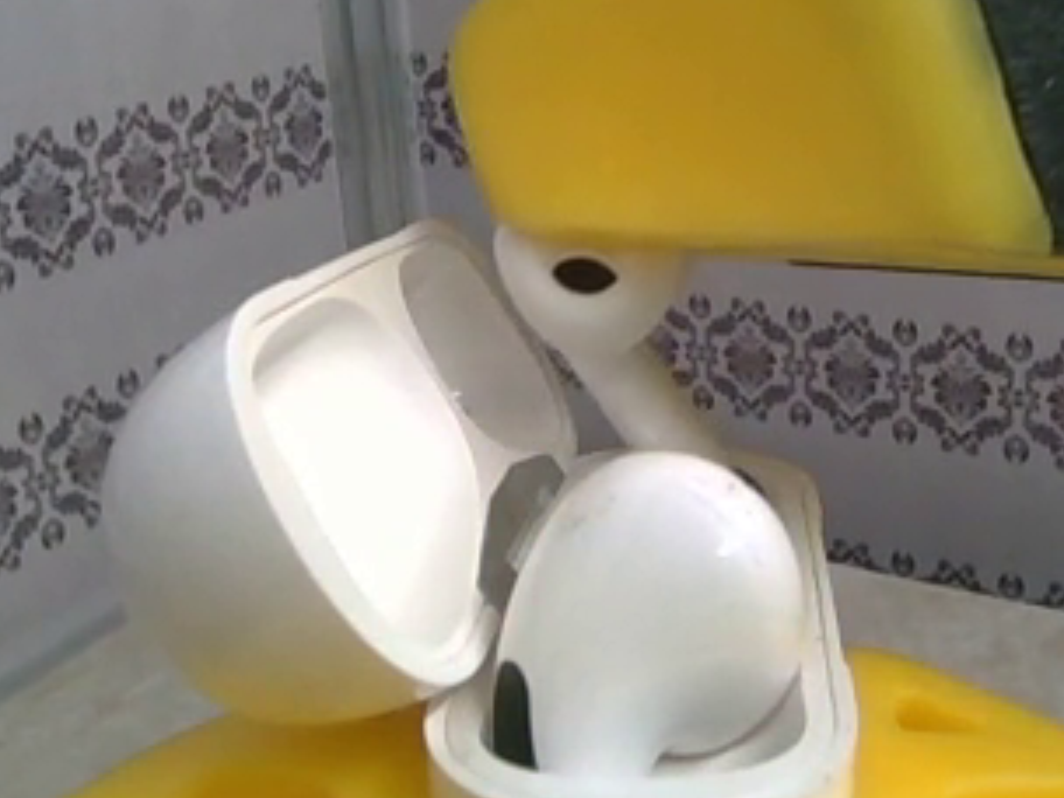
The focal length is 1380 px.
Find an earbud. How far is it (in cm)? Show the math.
Location: (652, 617)
Edge pixels: (509, 603), (798, 631)
Apparent span = sqrt((798 - 509)^2 + (631 - 603)^2) = 290 px
Physical span ≈ 1.5 cm
Depth = focal length * physical span / apparent span = 1380 * 1.5 / 290 = 7.1 cm
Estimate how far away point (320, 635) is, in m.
0.061
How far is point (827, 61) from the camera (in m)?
0.077
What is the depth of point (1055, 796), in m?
0.071
